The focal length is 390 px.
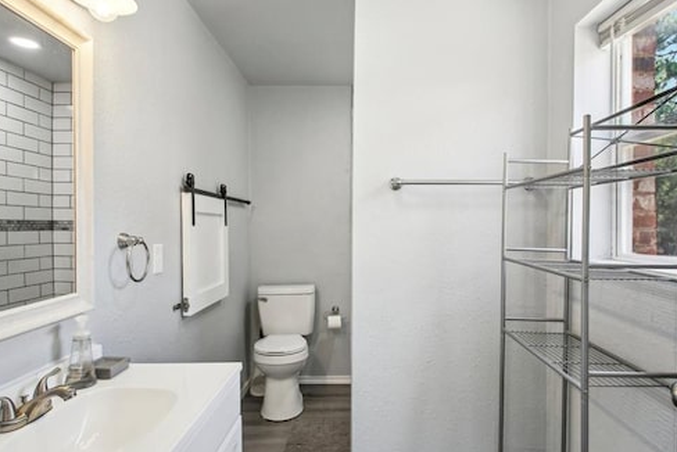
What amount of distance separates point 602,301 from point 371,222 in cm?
87

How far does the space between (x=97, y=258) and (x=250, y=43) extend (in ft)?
5.69

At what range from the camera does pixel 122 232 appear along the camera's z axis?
1.42m

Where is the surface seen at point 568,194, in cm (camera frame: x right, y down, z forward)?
(87, -12, 147)

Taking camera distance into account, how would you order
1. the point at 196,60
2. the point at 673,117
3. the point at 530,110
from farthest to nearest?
1. the point at 196,60
2. the point at 530,110
3. the point at 673,117

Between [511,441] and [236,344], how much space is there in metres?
1.86

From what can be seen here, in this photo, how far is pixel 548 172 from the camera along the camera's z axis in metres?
1.60

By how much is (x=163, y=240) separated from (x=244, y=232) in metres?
1.35

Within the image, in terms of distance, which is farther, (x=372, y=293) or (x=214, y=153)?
(x=214, y=153)

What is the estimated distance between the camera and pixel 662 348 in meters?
1.03

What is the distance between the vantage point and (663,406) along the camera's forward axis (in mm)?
1020

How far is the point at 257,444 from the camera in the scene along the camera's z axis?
2.27m

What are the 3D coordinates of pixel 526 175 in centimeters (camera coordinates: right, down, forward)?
(80, -21, 163)

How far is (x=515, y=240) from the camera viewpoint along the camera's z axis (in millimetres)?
1638

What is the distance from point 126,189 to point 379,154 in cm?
98

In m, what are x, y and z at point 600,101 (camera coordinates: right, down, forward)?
(0.97, -0.46, 1.43)

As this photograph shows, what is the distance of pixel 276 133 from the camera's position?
3.18 m

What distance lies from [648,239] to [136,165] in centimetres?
180

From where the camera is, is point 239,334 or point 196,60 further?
point 239,334

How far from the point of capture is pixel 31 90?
1.06 metres

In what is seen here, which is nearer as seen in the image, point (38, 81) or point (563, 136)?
point (38, 81)

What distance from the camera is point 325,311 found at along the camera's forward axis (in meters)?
3.15

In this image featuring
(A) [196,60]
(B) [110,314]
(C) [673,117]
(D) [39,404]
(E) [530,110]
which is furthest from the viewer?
(A) [196,60]
